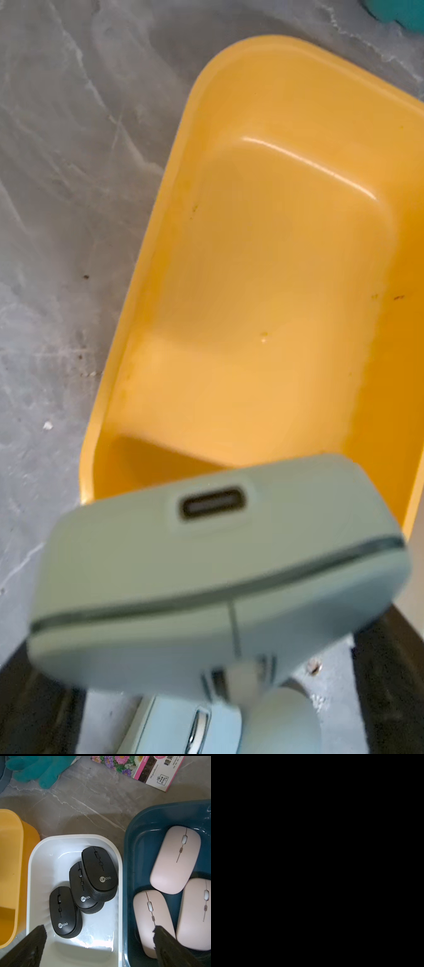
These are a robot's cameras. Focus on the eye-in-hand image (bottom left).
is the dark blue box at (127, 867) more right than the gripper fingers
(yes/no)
yes

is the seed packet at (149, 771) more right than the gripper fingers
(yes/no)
yes

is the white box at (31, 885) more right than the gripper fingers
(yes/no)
no

